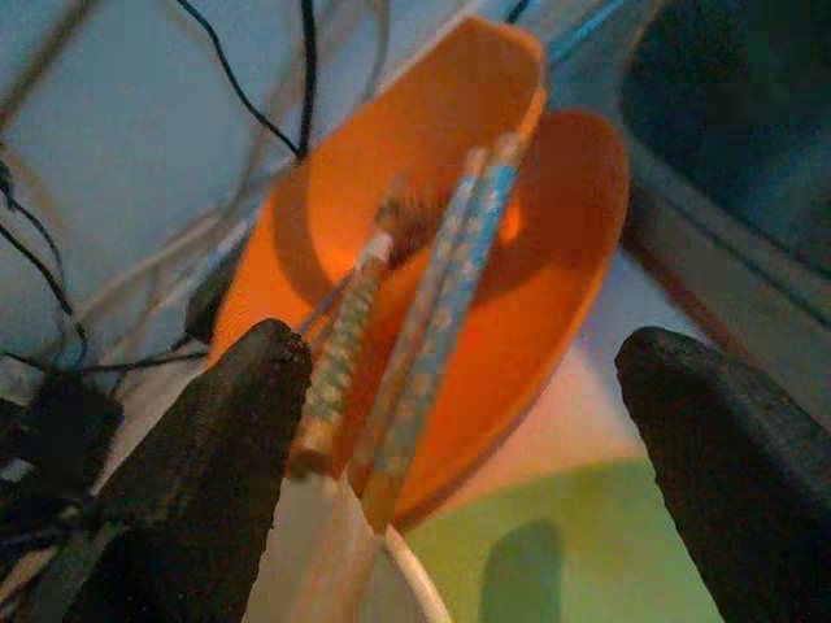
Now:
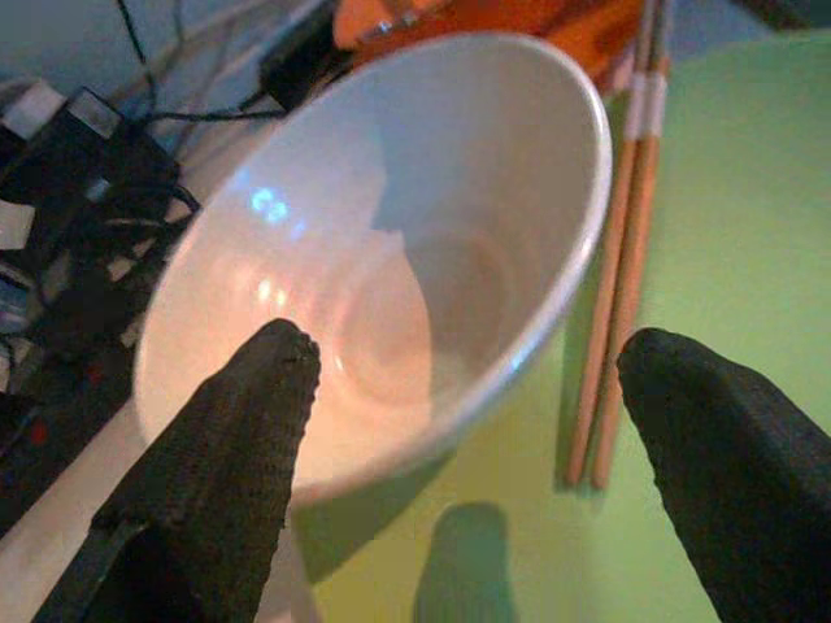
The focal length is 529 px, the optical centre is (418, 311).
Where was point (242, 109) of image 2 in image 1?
[172, 351]
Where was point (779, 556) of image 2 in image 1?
on the gripper
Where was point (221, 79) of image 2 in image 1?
[154, 318]
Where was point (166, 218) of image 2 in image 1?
[90, 490]
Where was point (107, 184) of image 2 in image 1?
[20, 463]
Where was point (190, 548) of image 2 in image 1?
on the gripper
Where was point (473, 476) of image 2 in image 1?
out of view
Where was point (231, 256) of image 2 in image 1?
out of view
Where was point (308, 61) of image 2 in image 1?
hidden
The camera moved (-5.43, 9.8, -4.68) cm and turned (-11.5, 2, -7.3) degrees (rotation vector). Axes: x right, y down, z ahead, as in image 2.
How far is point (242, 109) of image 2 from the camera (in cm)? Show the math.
In image 1: (172, 351)
Lens distortion: small
Corrected for the turn = (172, 351) rotated by (11.5, -2, 7.3) degrees = (150, 211)
Disparity in y = 211 - 109 = 102 px
Pixels from centre = 211 - 311 = -100 px
Depth = (focal length * move down - pixels from centre * move ahead) / disparity = (529 * 9.8 - (-100) * (-4.68)) / 102 = (5184.2 - 468) / 102 = 4716.2 / 102 = 46.2 cm
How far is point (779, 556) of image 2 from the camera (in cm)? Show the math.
In image 1: it moves with the camera, so can't triangulate
Estimated depth ≈ 6.1 cm
